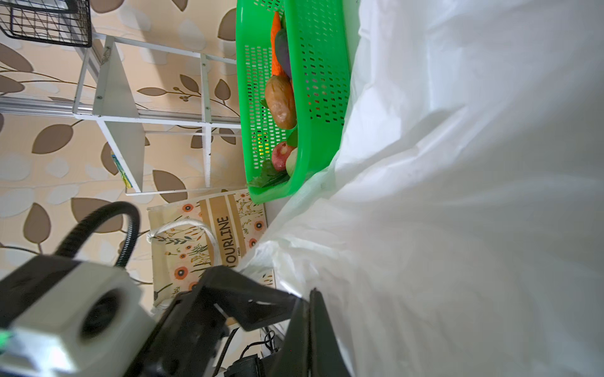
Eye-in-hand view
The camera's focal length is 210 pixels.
The point at (113, 181) is how far from the camera?
[A] 664.3 centimeters
[B] 314.4 centimeters
[C] 148.8 centimeters
[D] 70.4 centimeters
D
I need the depth offset of the point at (217, 108) relative to the point at (339, 32), please.
[A] 38.9 centimeters
[B] 80.6 centimeters
[C] 27.0 centimeters
[D] 56.0 centimeters
D
By what amount is the point at (66, 55) deeper than the point at (116, 294)?
[A] 119.2 centimeters
[B] 70.8 centimeters
[C] 42.1 centimeters
[D] 25.0 centimeters
C
